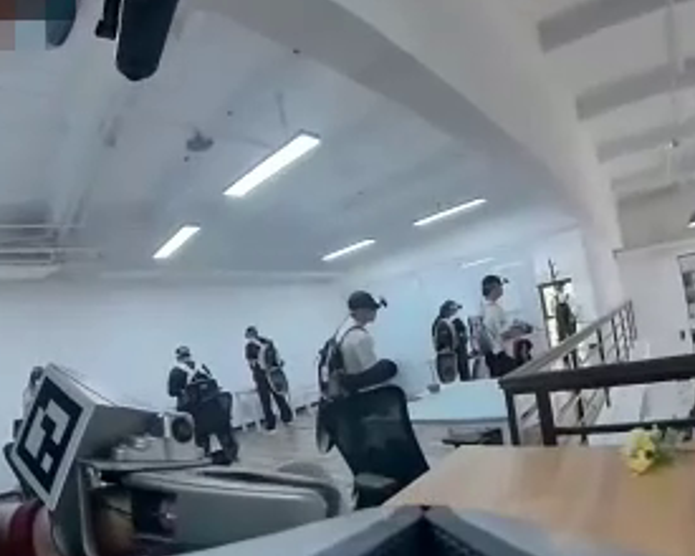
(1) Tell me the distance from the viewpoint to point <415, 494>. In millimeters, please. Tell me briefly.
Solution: Along the camera's viewing axis, point <415, 494> is 1085mm out.
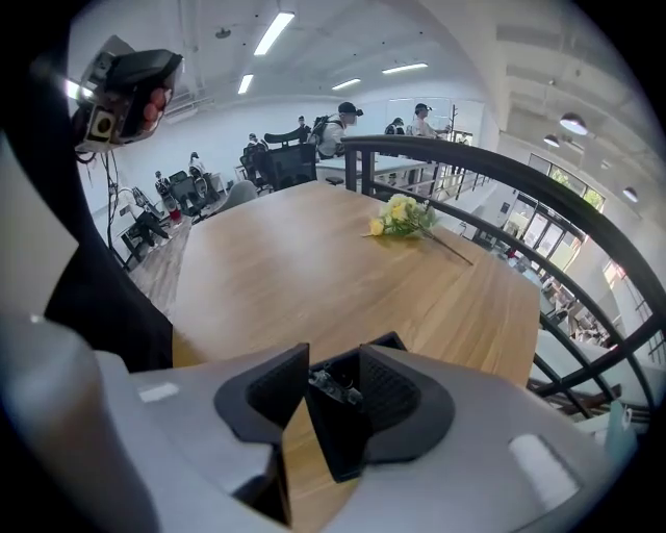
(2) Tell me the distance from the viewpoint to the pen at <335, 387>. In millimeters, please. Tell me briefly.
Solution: Along the camera's viewing axis, the pen at <335, 387> is 102mm out.
